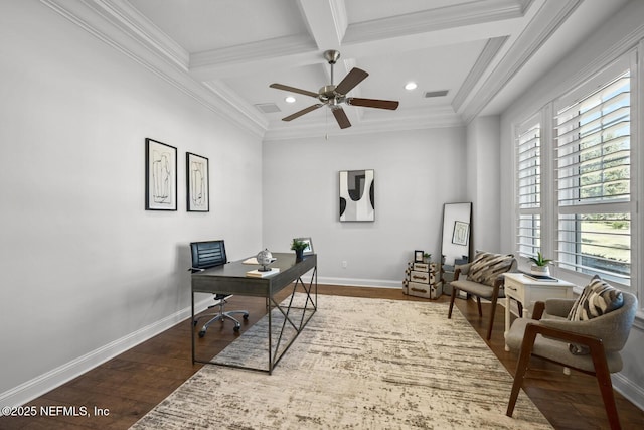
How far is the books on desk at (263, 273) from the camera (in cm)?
223.0
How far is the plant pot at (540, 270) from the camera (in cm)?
246.3
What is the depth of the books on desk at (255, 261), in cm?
296.7
